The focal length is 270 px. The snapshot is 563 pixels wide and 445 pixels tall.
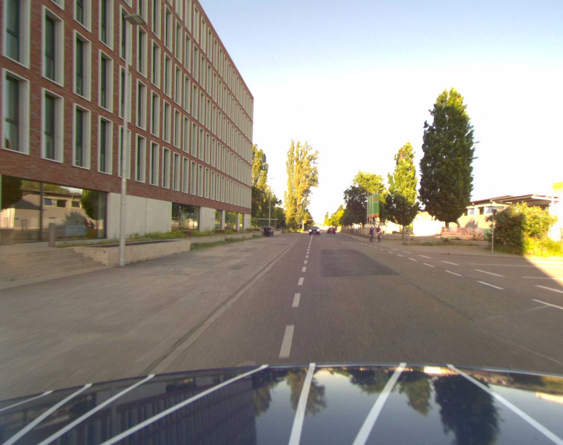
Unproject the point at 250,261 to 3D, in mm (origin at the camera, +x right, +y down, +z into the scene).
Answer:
(-1287, 1787, 12245)

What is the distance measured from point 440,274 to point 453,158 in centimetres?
1779

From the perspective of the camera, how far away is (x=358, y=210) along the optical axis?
163ft

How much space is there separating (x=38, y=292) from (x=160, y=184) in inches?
564

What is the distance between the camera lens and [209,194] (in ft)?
91.4

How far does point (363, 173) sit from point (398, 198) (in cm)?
1757

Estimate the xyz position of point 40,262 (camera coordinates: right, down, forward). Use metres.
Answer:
(-7.02, 1.21, 8.85)

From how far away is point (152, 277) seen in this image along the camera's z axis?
8.90m

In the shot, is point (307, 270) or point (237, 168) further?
point (237, 168)

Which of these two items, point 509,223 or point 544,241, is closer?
point 544,241

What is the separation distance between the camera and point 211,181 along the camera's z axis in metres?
28.5

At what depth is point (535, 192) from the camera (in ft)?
105

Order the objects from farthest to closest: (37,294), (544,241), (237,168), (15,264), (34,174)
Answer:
(237,168), (544,241), (34,174), (15,264), (37,294)

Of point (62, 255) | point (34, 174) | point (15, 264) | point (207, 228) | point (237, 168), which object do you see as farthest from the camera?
point (237, 168)

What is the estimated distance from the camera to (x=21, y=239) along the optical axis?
14799mm

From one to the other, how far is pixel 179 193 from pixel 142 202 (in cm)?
441

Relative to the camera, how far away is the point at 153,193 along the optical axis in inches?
775

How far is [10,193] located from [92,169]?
4.21 metres

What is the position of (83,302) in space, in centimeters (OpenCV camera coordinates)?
(-412, 171, 619)

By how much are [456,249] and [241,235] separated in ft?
66.6

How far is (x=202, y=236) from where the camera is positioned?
2090 centimetres

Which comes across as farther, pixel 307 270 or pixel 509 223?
pixel 509 223

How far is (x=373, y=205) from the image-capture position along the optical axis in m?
41.4
